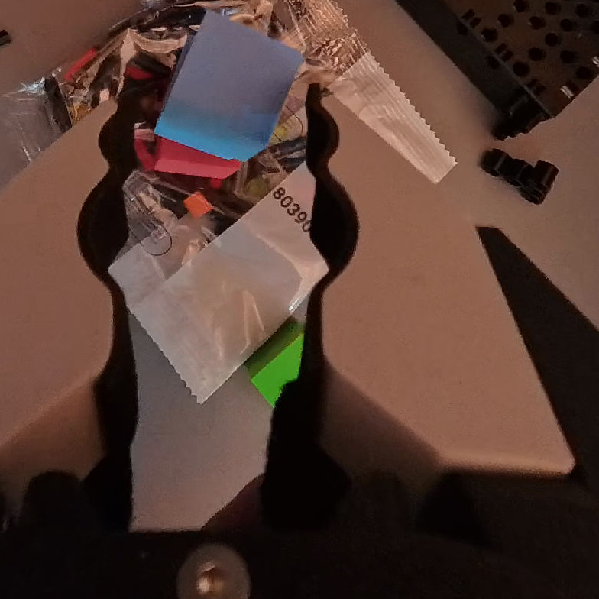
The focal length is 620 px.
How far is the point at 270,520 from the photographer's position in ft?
0.771

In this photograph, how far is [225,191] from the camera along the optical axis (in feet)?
0.706

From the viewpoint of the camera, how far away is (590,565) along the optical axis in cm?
6.5

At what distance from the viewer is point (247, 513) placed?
0.232m

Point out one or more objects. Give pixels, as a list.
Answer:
- red cube [183, 161]

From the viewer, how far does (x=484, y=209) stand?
0.239 meters

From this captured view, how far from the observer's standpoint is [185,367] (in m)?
0.213

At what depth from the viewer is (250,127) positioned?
14.0cm

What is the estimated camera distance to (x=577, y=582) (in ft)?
0.210
